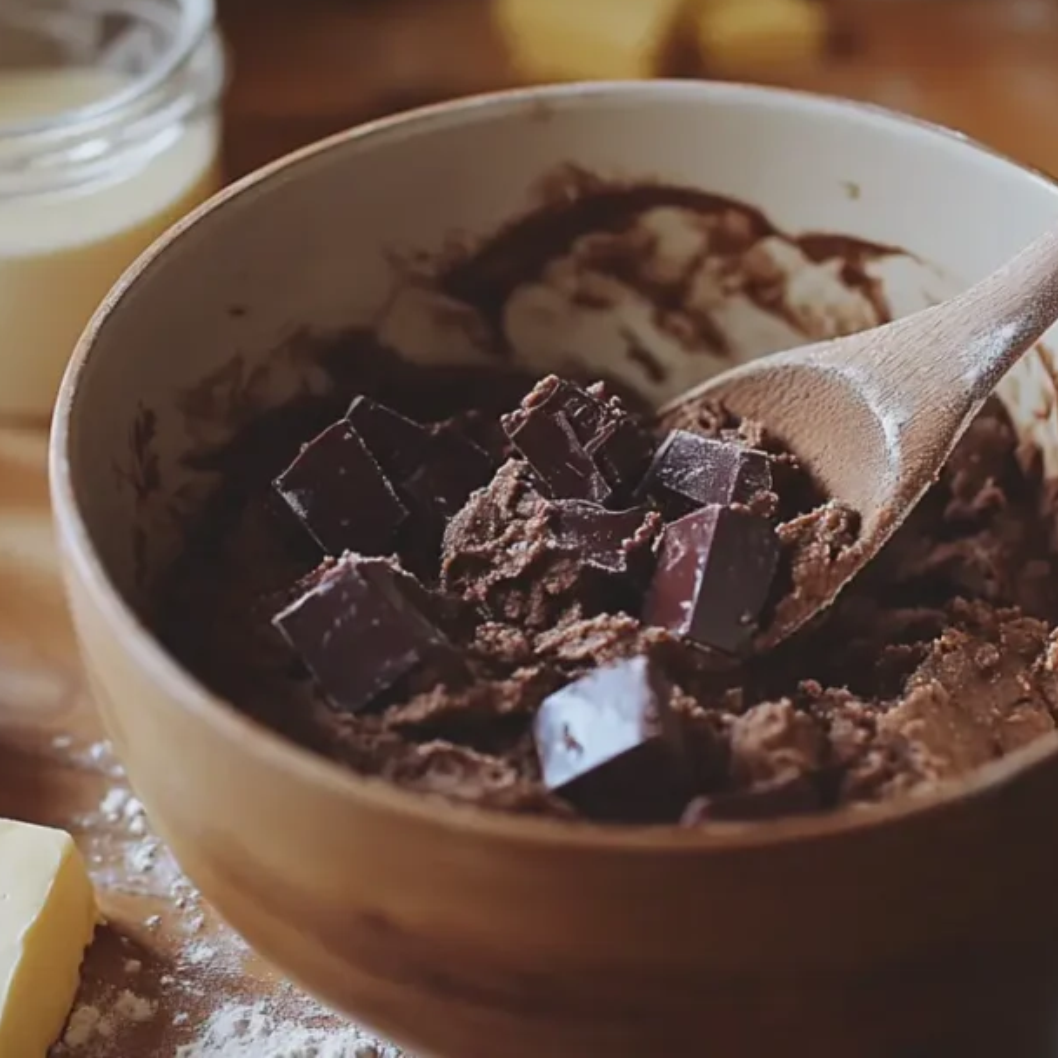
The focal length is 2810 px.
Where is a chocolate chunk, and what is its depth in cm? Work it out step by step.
Pixel: (362, 629)
Endpoints: (275, 627), (439, 629)
Span in the image = sqrt((439 - 275)^2 + (629 - 627)^2) = 164 px
Real span: about 3.0 cm
Depth = focal length * real span / span in the image = 2810 * 3.0 / 164 = 51.4 cm
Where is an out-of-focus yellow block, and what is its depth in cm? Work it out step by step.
Pixel: (589, 14)
Endpoints: (491, 11), (684, 16)
Span in the image = sqrt((684 - 491)^2 + (16 - 11)^2) = 193 px
Real span: about 5.3 cm
Depth = focal length * real span / span in the image = 2810 * 5.3 / 193 = 77.2 cm
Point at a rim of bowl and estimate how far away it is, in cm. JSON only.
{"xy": [585, 829], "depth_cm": 43.2}
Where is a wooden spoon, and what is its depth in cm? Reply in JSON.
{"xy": [989, 328], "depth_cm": 53.6}
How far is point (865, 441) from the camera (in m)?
0.546
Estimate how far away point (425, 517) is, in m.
0.561
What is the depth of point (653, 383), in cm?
61.9
